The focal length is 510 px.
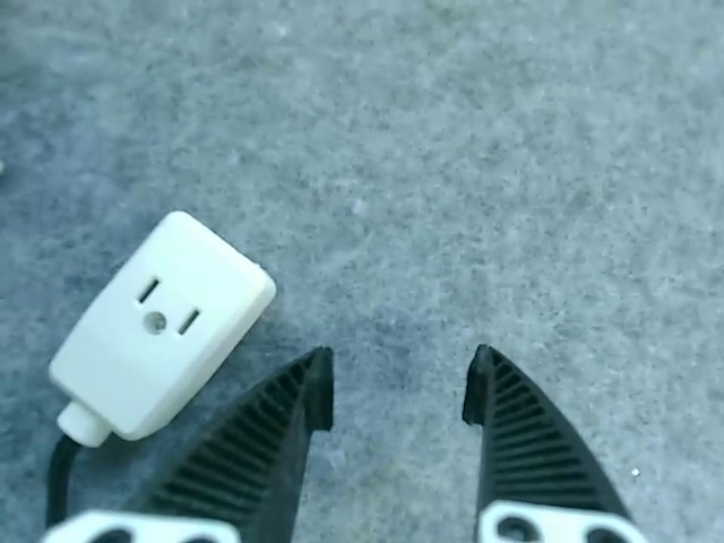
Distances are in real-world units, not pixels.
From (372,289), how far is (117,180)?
76mm

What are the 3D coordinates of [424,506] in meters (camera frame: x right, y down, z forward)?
(0.013, 0.061, 0.133)

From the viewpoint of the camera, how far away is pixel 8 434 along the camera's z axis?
4.92 inches

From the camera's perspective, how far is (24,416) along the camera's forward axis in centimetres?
12.6

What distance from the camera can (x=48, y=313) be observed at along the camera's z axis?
0.432 ft

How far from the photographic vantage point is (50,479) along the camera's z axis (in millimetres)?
123

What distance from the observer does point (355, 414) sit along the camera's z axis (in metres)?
0.135

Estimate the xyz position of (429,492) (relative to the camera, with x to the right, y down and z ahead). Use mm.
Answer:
(14, 57, 133)

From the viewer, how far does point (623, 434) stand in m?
0.140

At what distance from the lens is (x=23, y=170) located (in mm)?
138

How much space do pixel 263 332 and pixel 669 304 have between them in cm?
11.6

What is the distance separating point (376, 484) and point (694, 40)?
6.84 inches

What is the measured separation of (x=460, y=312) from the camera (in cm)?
14.2

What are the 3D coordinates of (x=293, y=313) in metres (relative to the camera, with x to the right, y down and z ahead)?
(-0.022, 0.011, 0.138)

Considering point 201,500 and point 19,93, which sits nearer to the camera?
point 201,500

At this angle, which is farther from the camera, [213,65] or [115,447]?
[213,65]

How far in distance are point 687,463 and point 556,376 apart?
4.2cm

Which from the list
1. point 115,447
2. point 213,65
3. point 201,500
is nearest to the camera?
point 201,500

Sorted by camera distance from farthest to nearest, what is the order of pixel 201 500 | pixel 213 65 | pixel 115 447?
pixel 213 65
pixel 115 447
pixel 201 500

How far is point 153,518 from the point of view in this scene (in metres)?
0.075

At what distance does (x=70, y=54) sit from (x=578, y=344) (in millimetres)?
166

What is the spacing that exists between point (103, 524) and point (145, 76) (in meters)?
0.121
